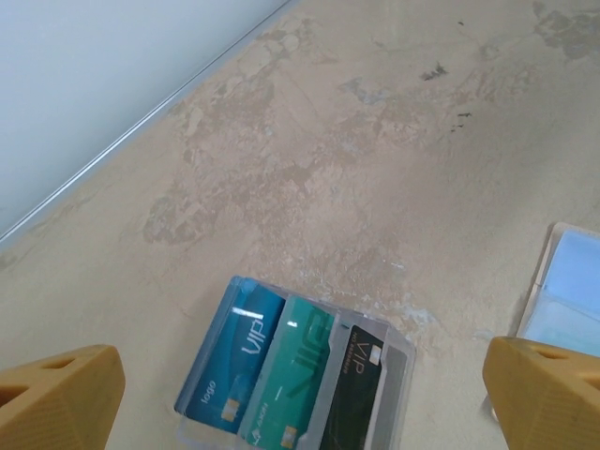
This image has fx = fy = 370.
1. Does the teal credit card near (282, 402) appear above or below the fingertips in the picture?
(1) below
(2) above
(1) below
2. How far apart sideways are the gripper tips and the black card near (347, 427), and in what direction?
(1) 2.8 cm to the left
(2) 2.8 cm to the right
(2) 2.8 cm to the right
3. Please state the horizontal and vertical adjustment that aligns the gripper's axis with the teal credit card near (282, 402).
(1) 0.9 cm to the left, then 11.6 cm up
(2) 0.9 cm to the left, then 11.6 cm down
(2) 0.9 cm to the left, then 11.6 cm down
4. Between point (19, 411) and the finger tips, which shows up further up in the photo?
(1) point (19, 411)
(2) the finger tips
(2) the finger tips
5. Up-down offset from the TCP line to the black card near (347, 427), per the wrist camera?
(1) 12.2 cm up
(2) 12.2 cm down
(2) 12.2 cm down
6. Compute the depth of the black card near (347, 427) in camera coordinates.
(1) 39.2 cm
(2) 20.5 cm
(2) 20.5 cm
